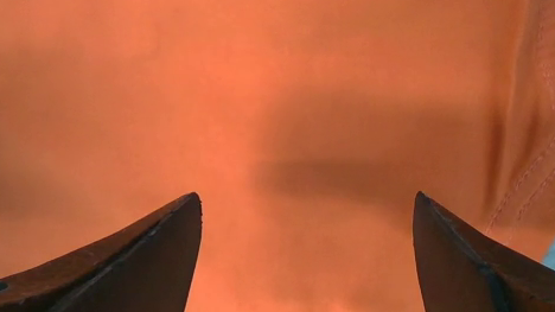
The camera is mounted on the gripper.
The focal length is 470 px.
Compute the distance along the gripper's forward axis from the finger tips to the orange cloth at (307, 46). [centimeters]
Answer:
5.6
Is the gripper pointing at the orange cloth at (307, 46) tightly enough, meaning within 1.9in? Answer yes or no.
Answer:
Yes.
